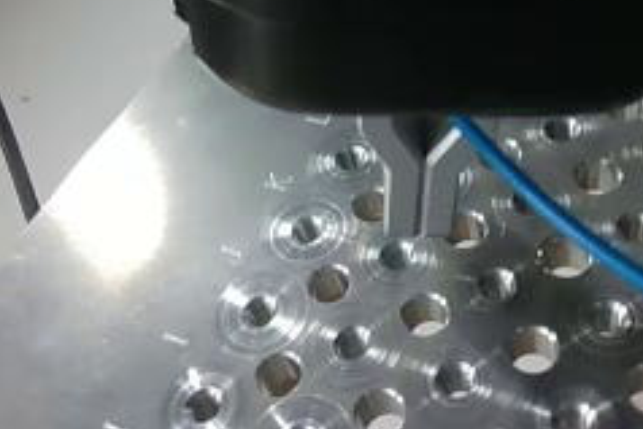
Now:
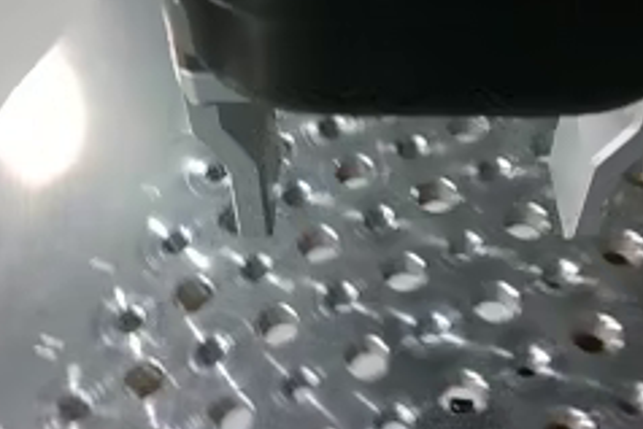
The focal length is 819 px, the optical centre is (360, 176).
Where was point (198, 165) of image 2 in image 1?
[283, 227]
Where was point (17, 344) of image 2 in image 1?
[75, 428]
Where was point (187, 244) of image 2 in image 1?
[271, 311]
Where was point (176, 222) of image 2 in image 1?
[259, 289]
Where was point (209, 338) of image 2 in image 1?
[297, 423]
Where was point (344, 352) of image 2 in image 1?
out of view
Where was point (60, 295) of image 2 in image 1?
[126, 371]
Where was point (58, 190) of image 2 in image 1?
[127, 253]
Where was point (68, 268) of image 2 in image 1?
[136, 340]
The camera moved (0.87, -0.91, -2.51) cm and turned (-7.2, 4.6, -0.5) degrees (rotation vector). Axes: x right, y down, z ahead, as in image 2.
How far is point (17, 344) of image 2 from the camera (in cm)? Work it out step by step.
Match in image 1: (75, 428)
Lens distortion: small
Without the rotation = (75, 428) rotated by (7.2, -4.6, 0.5) degrees = (7, 322)
Disparity in y = 322 - 344 = -22 px
Pixels from centre = 322 - 176 = 146 px
Depth = (focal length * move down - pixels from centre * move ahead) / disparity = (819 * (-0.91) - 146 * (-2.51)) / (-22) = (-745.29 - (-366.46)) / (-22) = -378.83 / (-22) = 17.2 cm
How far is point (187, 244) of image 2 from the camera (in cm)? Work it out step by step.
Match in image 1: (271, 311)
Lens distortion: small
Without the rotation = (271, 311) rotated by (7.2, -4.6, 0.5) degrees = (204, 207)
Disparity in y = 207 - 244 = -37 px
Pixels from centre = 207 - 176 = 31 px
Depth = (focal length * move down - pixels from centre * move ahead) / disparity = (819 * (-0.91) - 31 * (-2.51)) / (-37) = (-745.29 - (-77.81)) / (-37) = -667.48 / (-37) = 18.0 cm
